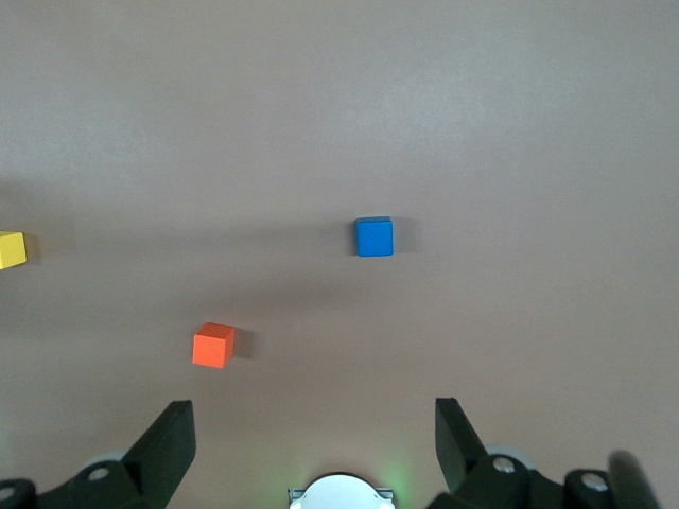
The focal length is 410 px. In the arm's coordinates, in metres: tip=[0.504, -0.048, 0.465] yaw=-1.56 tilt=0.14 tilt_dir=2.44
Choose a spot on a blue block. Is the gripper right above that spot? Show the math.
Blue block: pixel (373, 237)
Spot straight below the gripper: (358, 232)
Error right in the picture ~ 0.022 m
Error up in the picture ~ -0.006 m
Picture right, in the arm's axes = (cos(yaw), sin(yaw)) = (cos(-1.56), sin(-1.56)) = (0.011, -1.000)
Picture up, in the arm's axes = (-sin(yaw), cos(yaw)) = (1.000, 0.011)
Move = error right * picture right + error up * picture up = 0.022 * (0.011, -1.000) + (-0.006) * (1.000, 0.011) = (-0.006, -0.022) m
New position = tip + move = (0.504, -0.048) + (-0.006, -0.022) = (0.498, -0.070) m
Distance to move = sqrt((-0.006)**2 + (-0.022)**2) = 0.023 m
Lined up (within 0.02 m)? 0.023 >= 0.02, so no
